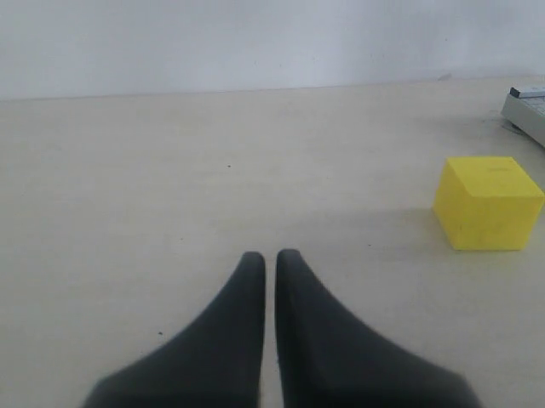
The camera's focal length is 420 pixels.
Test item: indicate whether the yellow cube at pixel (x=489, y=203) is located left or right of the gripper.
right
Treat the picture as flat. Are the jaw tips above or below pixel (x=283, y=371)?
above
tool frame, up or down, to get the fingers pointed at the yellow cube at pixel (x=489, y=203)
down
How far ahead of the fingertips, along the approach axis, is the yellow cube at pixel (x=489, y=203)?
about 8.5 inches
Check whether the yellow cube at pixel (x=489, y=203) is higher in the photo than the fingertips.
yes
